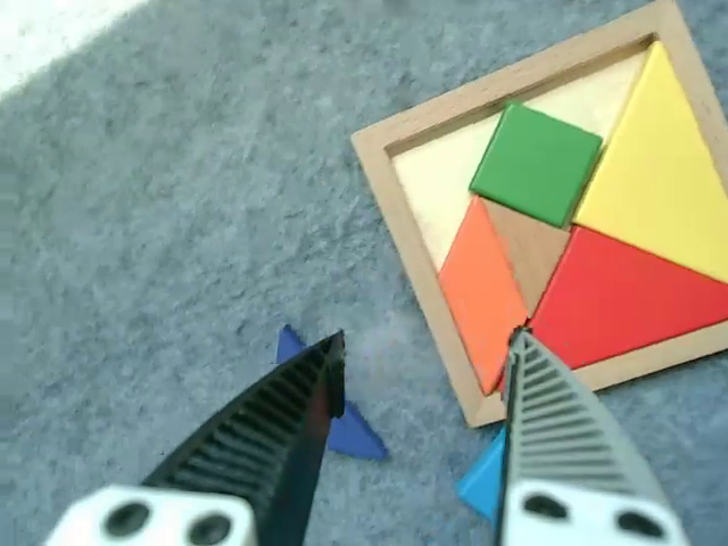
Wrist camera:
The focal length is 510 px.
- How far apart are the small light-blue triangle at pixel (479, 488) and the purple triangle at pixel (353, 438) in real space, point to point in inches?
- 2.0 inches
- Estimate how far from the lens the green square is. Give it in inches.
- 7.1 inches
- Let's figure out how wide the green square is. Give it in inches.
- 1.4 inches
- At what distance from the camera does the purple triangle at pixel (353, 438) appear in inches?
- 7.8 inches
